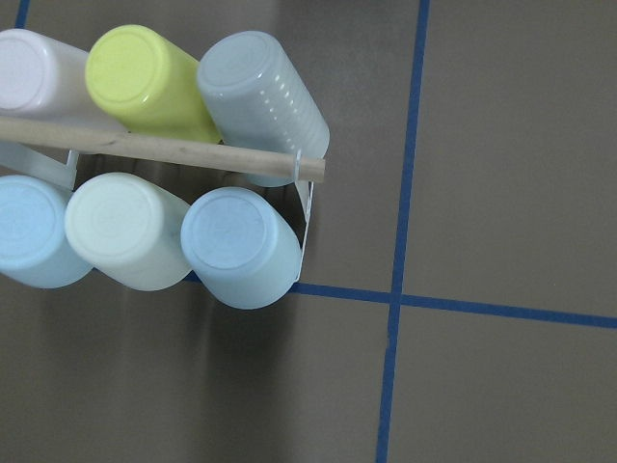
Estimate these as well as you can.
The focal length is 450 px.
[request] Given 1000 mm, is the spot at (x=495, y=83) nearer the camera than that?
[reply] yep
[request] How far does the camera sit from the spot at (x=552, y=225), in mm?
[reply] I'd estimate 414 mm.
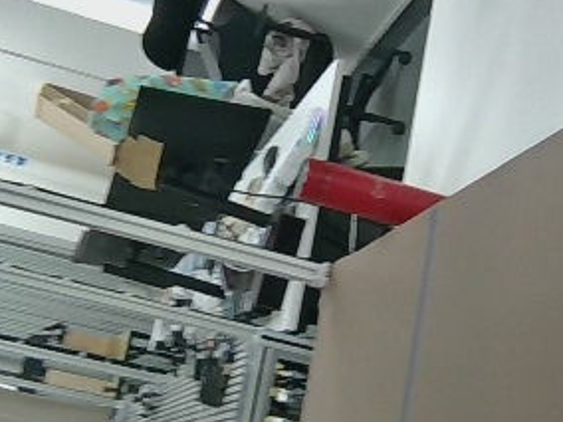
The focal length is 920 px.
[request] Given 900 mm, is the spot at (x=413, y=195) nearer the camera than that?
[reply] nope
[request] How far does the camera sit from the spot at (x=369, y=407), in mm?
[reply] I'd estimate 1172 mm.
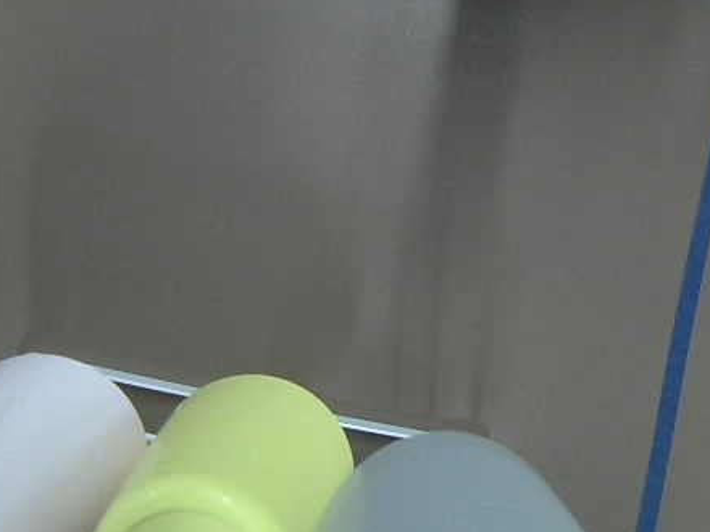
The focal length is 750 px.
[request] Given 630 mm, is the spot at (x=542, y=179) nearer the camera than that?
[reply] yep
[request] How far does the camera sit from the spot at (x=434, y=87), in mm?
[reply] I'd estimate 363 mm.
